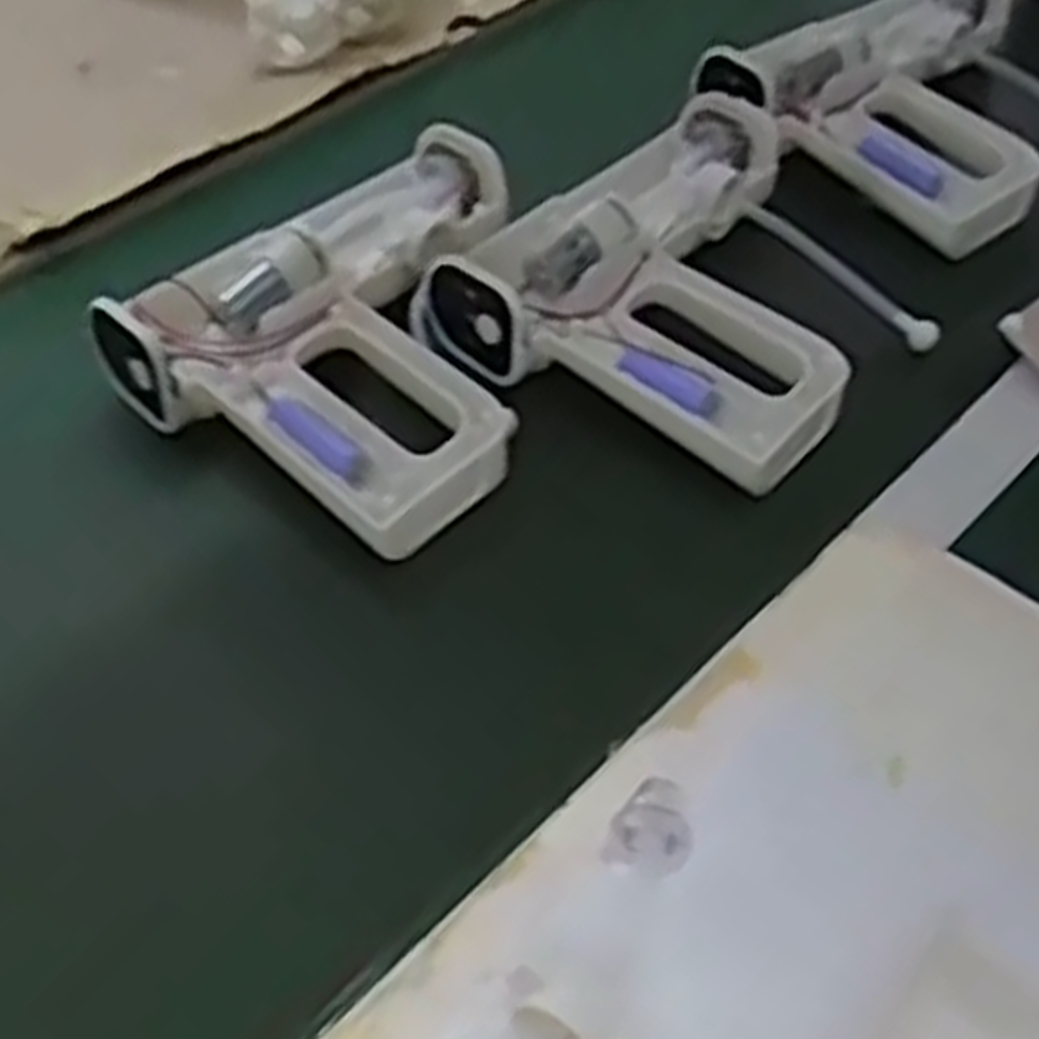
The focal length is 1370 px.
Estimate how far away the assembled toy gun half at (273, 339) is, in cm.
62.0
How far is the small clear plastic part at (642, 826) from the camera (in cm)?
42.6
